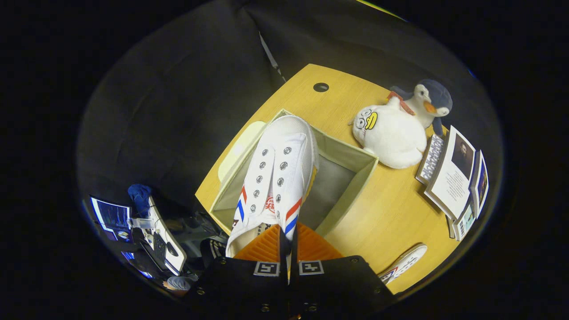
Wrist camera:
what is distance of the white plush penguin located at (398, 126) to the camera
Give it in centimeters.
23.5 centimeters
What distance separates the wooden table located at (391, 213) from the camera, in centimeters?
29.6 centimeters
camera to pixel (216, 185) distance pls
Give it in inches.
17.9 inches
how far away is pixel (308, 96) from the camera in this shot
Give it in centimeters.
46.1 centimeters
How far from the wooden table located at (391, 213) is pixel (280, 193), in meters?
0.344 meters
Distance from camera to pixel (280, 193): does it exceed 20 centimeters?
no
